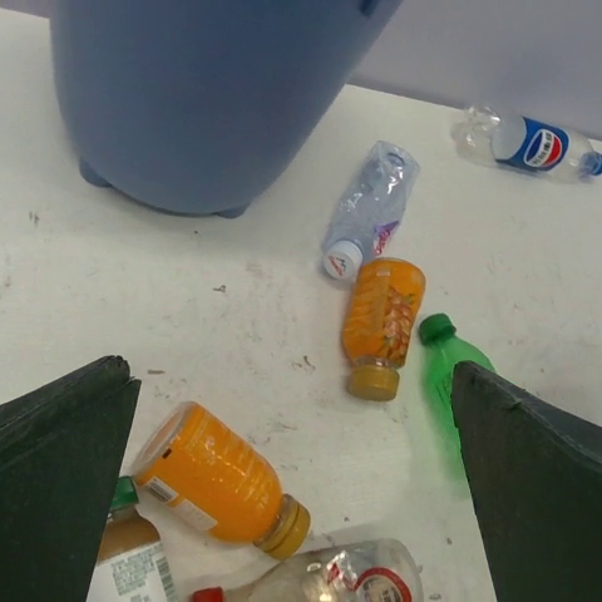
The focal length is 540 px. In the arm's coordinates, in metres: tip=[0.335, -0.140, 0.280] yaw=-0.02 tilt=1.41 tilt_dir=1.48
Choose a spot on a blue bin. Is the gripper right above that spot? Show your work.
Blue bin: at (202, 80)
Where the gripper would land: (141, 510)
Offset right in the picture ≈ -0.025 m (measured parallel to the ground, though from here the point appears right of the landing spot)
Offset up in the picture ≈ 0.212 m
Picture right, in the arm's axes = (cos(yaw), sin(yaw)) = (cos(-0.02), sin(-0.02)) = (1.000, -0.020)
Picture up, in the arm's axes = (-sin(yaw), cos(yaw)) = (0.020, 1.000)
Move = offset right × picture right + offset up × picture up = -0.025 × (1.000, -0.020) + 0.212 × (0.020, 1.000) = (-0.021, 0.212) m
New position = tip + move = (0.335, -0.140) + (-0.021, 0.212) = (0.314, 0.072) m
Length of the move = √((-0.021)² + 0.212²) = 0.213 m
Lined up (within 0.02 m)? 0.213 ≥ 0.02, so no
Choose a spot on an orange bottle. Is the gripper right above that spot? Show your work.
Orange bottle: at (390, 282)
Where the gripper would land: (141, 510)
Offset right in the picture ≈ 0.165 m
Offset up in the picture ≈ 0.184 m
Picture right, in the arm's axes = (cos(yaw), sin(yaw)) = (cos(-0.02), sin(-0.02)) = (1.000, -0.020)
Picture up, in the arm's axes = (-sin(yaw), cos(yaw)) = (0.020, 1.000)
Move = offset right × picture right + offset up × picture up = 0.165 × (1.000, -0.020) + 0.184 × (0.020, 1.000) = (0.169, 0.181) m
New position = tip + move = (0.335, -0.140) + (0.169, 0.181) = (0.504, 0.041) m
Length of the move = √(0.169² + 0.181²) = 0.248 m
Lined up (within 0.02 m)? 0.248 ≥ 0.02, so no
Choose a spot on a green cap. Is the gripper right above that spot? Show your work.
Green cap: at (434, 329)
Where the gripper would land: (141, 510)
Offset right in the picture ≈ 0.232 m
Offset up in the picture ≈ 0.171 m
Picture right, in the arm's axes = (cos(yaw), sin(yaw)) = (cos(-0.02), sin(-0.02)) = (1.000, -0.020)
Picture up, in the arm's axes = (-sin(yaw), cos(yaw)) = (0.020, 1.000)
Move = offset right × picture right + offset up × picture up = 0.232 × (1.000, -0.020) + 0.171 × (0.020, 1.000) = (0.235, 0.166) m
New position = tip + move = (0.335, -0.140) + (0.235, 0.166) = (0.570, 0.026) m
Length of the move = √(0.235² + 0.166²) = 0.288 m
Lined up (within 0.02 m)? 0.288 ≥ 0.02, so no
